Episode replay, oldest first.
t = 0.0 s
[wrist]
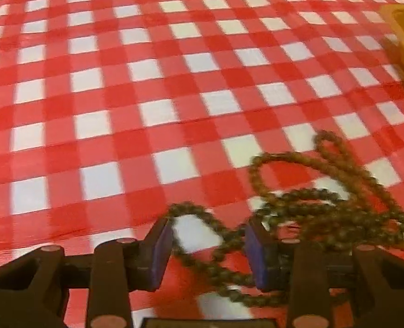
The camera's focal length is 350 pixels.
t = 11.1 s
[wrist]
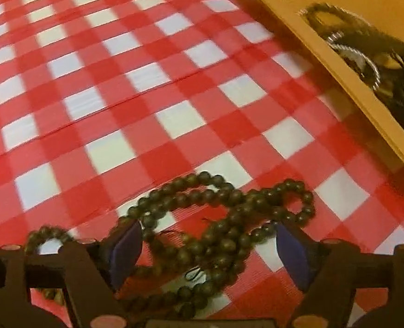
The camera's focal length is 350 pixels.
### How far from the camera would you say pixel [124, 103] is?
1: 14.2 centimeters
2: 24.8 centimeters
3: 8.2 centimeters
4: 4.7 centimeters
2

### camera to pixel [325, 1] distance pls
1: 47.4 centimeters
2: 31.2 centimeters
2

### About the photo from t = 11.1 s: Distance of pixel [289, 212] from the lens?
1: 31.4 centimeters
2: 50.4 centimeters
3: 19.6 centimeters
3

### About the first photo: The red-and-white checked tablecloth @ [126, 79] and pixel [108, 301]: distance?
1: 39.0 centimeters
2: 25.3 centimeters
2

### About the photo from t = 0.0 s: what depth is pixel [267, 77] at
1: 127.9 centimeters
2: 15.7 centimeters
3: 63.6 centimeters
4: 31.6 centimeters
4

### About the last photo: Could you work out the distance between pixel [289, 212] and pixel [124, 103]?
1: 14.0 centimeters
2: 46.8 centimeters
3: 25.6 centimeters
1

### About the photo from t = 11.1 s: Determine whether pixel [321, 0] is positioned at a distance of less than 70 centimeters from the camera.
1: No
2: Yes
2

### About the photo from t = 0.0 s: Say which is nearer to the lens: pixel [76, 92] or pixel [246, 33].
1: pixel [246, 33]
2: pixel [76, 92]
2

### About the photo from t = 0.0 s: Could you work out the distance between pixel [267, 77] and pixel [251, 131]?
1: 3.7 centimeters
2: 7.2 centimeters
2

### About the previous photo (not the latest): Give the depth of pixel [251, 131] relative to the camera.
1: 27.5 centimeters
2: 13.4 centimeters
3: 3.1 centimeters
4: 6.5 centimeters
1

